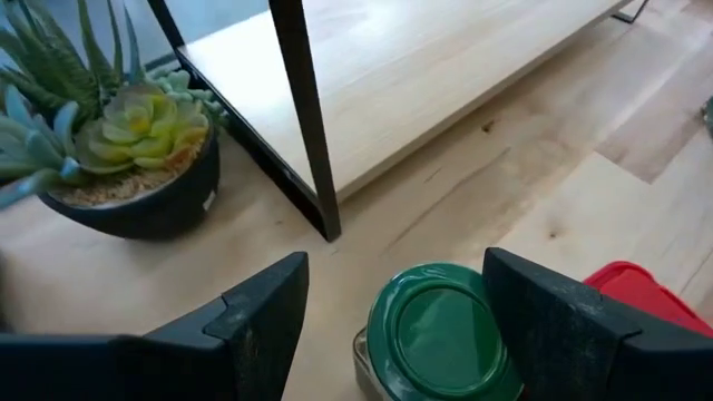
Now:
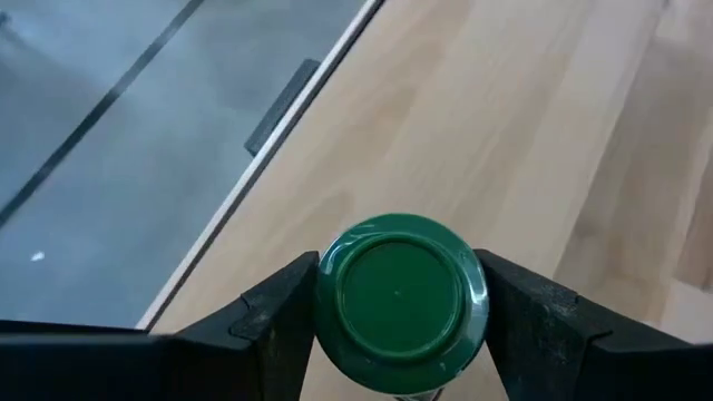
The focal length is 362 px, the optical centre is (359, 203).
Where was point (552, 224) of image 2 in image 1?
[508, 60]
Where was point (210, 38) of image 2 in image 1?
hidden
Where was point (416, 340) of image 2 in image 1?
moved
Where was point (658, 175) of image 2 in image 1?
[610, 94]
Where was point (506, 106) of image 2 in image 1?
out of view
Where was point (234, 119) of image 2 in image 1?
hidden
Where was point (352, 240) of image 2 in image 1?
moved
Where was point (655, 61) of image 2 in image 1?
[637, 36]
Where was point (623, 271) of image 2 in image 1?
[556, 137]
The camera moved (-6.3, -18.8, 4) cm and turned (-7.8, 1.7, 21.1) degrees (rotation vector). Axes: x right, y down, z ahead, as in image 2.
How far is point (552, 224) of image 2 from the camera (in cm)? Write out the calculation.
In image 1: (508, 60)
Lens distortion: small
Corrected for the turn = (508, 60) rotated by (7.8, -1.7, -21.1) degrees = (432, -44)
Disparity in y = -44 - 224 = -268 px
Pixels from centre = -44 - 203 = -247 px
Depth = (focal length * move down - pixels from centre * move ahead) / disparity = (362 * (-18.8) - (-247) * 4) / (-268) = (-6805.6 - (-988)) / (-268) = -5817.6 / (-268) = 21.7 cm
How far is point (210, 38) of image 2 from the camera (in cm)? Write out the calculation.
In image 1: hidden, so can't triangulate
Estimated depth ≈ 178.6 cm
